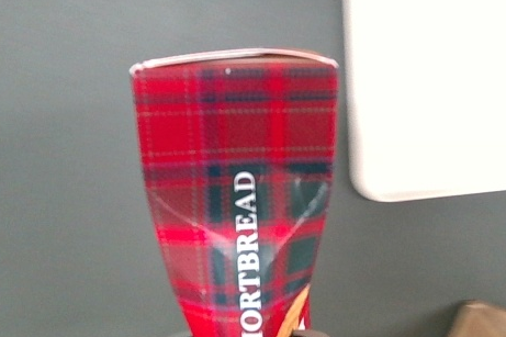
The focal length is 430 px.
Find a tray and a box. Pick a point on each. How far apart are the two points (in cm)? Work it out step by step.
Tray: pixel (486, 55), depth ≈ 42.4 cm
Box: pixel (239, 231), depth ≈ 8.4 cm
Difference across the image ≈ 24.9 cm
Depth difference = 42.4 - 8.4 = 34.0 cm
Total distance = √(difference across the image² + depth difference²) = √(24.9² + 34.0²) = 42.1 cm
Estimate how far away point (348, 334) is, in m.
0.505
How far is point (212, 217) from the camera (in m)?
0.083
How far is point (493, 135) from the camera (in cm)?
44.5
